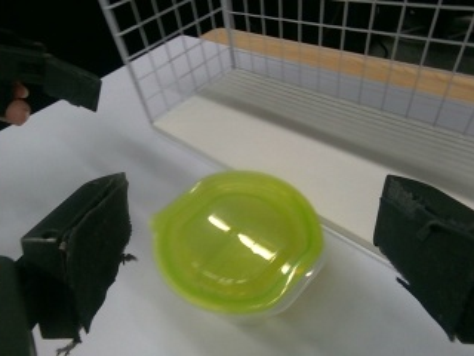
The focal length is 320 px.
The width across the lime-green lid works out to 4 inches.
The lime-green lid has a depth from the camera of 8 inches.
